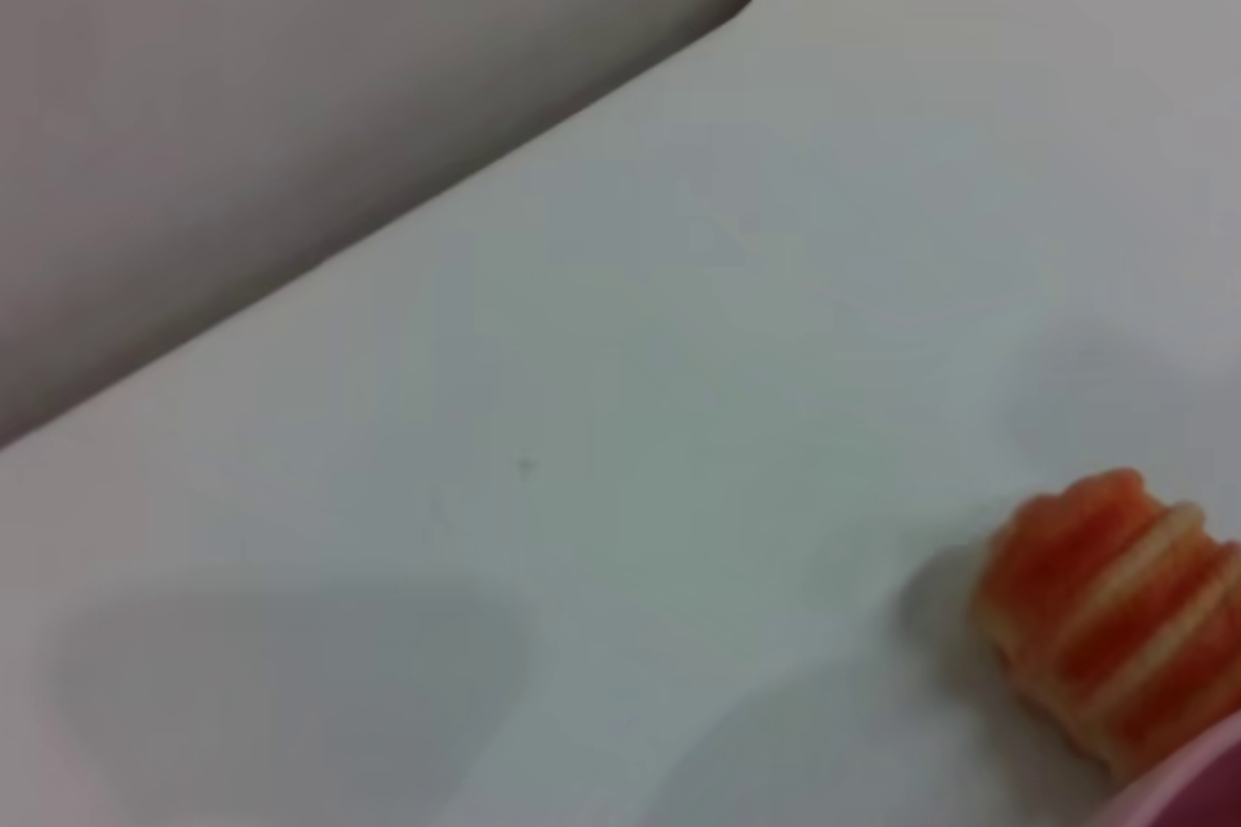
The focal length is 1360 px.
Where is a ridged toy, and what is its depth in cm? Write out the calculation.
Position in the image: (1145, 624)
Edge pixels: (1051, 717), (1219, 540)
Span in the image = √((1219 - 1051)² + (717 - 540)²) = 244 px
True span ≈ 5.4 cm
Distance = focal length × true span / span in the image = 1360 × 5.4 / 244 = 30.1 cm
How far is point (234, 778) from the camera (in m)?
0.300
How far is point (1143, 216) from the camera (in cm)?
39.3
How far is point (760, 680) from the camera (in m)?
0.318
